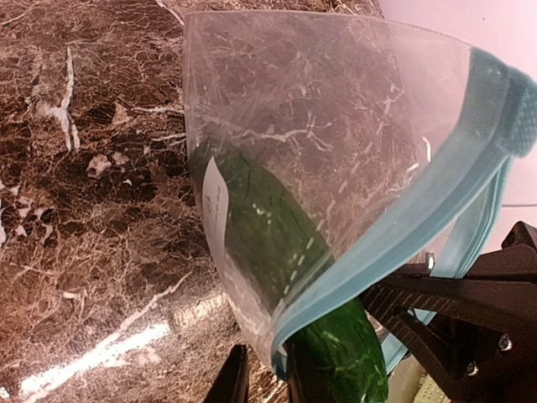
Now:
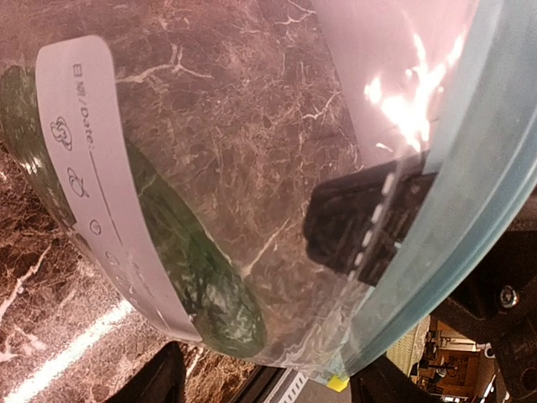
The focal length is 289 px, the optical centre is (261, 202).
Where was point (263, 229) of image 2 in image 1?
hidden
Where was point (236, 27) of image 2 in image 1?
[351, 102]
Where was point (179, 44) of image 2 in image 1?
[312, 113]
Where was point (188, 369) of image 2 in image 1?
[265, 400]
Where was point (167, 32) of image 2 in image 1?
[305, 99]
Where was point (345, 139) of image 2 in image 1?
hidden
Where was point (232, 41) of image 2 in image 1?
[349, 116]
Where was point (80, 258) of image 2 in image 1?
[213, 287]
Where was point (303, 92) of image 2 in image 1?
[391, 169]
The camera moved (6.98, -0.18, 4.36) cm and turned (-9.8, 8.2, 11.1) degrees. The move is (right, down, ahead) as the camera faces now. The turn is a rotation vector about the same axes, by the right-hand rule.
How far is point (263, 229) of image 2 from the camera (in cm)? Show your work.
Match in image 1: hidden, so can't triangulate
Estimated depth ≈ 33.0 cm
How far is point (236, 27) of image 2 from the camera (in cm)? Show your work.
Match in image 1: (351, 102)
Lens distortion: too large to triangulate
Estimated depth ≈ 30.7 cm
